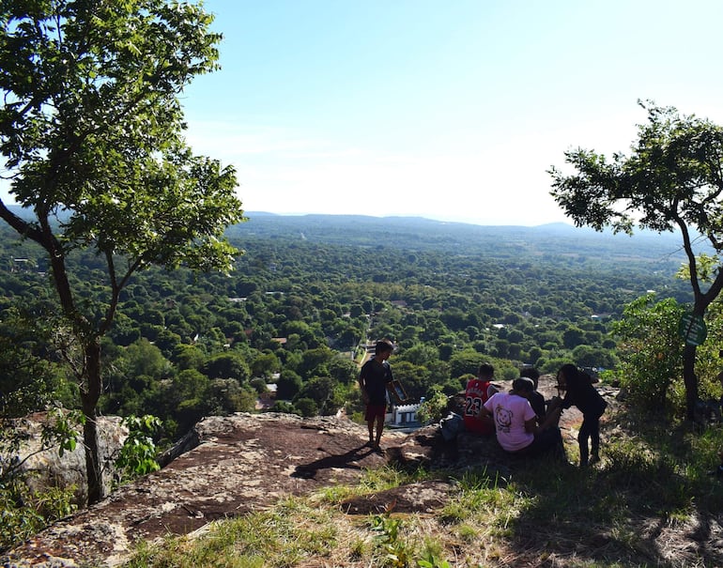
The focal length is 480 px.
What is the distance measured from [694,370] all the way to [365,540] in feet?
19.9

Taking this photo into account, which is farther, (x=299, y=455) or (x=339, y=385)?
(x=339, y=385)

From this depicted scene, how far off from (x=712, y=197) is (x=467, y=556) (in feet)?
18.8

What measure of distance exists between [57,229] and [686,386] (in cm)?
806

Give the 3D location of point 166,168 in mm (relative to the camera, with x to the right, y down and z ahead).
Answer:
(-2034, -1205, 4969)

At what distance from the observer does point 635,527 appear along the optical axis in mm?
3553

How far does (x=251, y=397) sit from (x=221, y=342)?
20242 millimetres

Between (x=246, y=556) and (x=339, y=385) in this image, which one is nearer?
(x=246, y=556)

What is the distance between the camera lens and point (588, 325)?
6138 cm

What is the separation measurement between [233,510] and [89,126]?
3.45 meters

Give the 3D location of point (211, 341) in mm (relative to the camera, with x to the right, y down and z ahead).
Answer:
(-15484, 5922, 49219)

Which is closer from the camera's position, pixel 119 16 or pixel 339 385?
pixel 119 16

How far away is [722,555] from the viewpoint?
3.20 meters

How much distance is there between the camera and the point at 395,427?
22984mm

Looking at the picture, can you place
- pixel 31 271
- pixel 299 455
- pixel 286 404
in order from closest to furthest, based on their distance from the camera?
1. pixel 299 455
2. pixel 286 404
3. pixel 31 271

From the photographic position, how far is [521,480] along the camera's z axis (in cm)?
451

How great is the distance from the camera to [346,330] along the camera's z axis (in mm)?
59844

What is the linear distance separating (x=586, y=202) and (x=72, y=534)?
7.15 metres

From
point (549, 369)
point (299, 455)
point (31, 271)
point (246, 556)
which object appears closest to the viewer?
point (246, 556)

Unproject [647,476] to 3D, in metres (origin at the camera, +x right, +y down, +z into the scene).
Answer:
(2.63, 1.77, 4.38)

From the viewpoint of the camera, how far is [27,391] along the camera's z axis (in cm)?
403

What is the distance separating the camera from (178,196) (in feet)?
15.4

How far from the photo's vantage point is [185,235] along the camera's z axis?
477 centimetres
